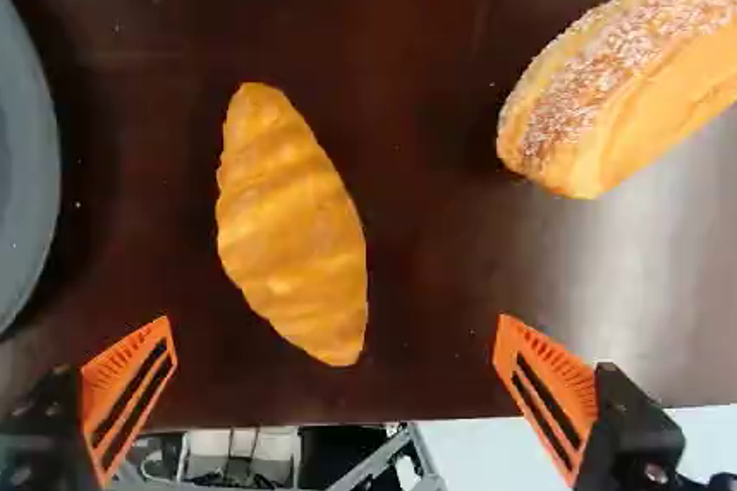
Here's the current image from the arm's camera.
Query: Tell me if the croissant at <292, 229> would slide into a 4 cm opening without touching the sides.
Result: no
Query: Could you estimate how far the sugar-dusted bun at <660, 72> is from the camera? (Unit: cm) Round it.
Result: 16 cm
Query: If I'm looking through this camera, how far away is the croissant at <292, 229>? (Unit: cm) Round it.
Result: 17 cm
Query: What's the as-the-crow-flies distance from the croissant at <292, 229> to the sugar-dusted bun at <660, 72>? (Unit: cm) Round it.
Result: 16 cm
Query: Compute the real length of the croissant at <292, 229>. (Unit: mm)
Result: 118 mm
